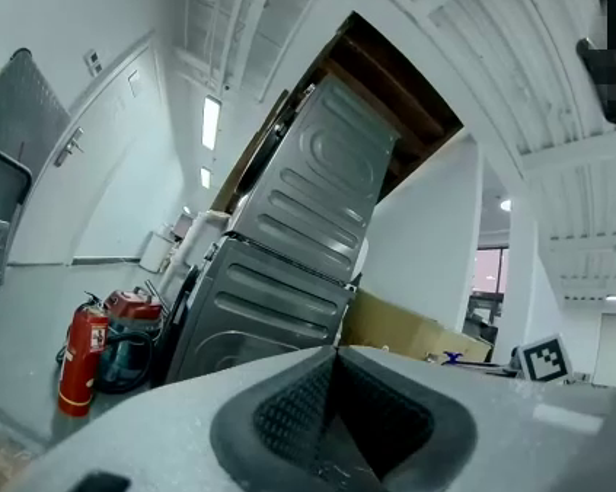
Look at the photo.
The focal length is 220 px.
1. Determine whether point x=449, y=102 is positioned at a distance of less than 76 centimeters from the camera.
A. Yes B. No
B.
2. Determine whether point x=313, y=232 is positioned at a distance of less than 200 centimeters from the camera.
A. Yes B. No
A.
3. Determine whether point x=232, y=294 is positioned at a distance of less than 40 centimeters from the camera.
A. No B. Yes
A.
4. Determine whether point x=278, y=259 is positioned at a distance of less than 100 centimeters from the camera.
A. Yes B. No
A.
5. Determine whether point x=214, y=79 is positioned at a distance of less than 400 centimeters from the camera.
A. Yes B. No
A.
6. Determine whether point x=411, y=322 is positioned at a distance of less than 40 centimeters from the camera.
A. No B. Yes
A.
